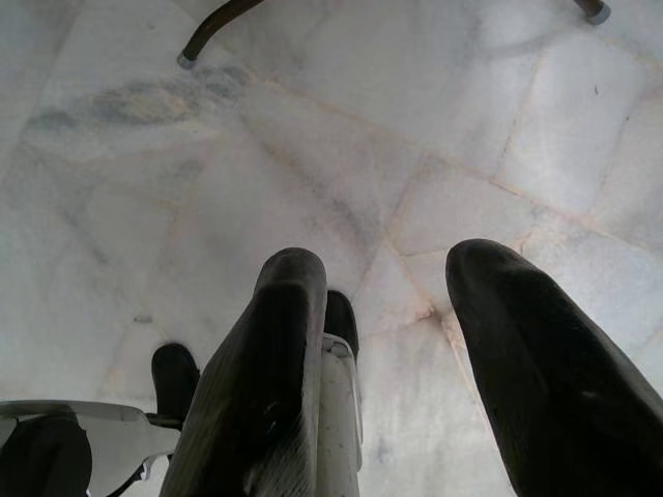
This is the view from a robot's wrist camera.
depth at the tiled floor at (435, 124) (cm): 64
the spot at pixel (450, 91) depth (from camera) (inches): 25
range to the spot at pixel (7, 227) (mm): 702
